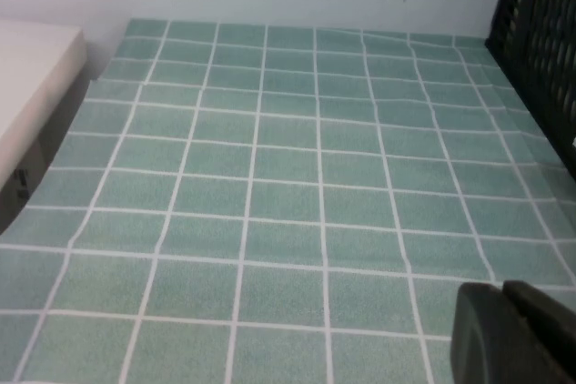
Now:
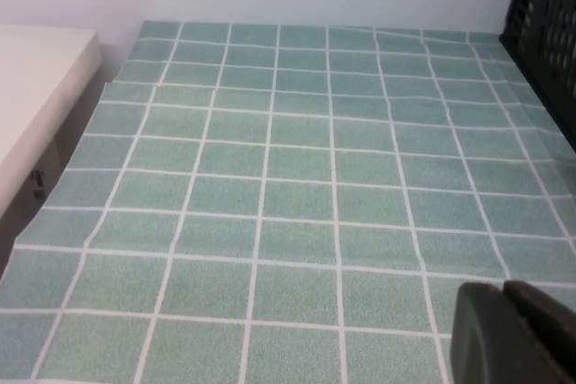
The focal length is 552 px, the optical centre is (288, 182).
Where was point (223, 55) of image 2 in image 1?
[210, 54]
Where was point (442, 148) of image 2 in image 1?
[428, 151]
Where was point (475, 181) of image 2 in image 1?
[460, 184]
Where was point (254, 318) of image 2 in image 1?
[240, 319]
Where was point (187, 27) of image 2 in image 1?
[175, 26]
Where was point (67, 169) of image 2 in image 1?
[51, 168]
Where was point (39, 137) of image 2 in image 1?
[22, 136]
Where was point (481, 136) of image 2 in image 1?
[467, 139]
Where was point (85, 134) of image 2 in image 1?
[70, 132]
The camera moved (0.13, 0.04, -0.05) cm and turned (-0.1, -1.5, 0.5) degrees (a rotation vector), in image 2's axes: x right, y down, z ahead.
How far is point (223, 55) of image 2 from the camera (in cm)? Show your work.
In image 1: (210, 54)
Lens distortion: small
Without the rotation = (210, 54) rotated by (0.1, 1.5, -0.5) degrees = (224, 54)
Parallax in x = 224 - 223 = 1 px, too small to triangulate
Depth by eye ~ 52.1 cm
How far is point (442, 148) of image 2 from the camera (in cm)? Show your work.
In image 1: (428, 151)
Lens distortion: small
Without the rotation = (428, 151) rotated by (0.1, 1.5, -0.5) degrees = (443, 149)
Parallax in x = 443 - 442 = 1 px, too small to triangulate
Depth by eye ~ 41.9 cm
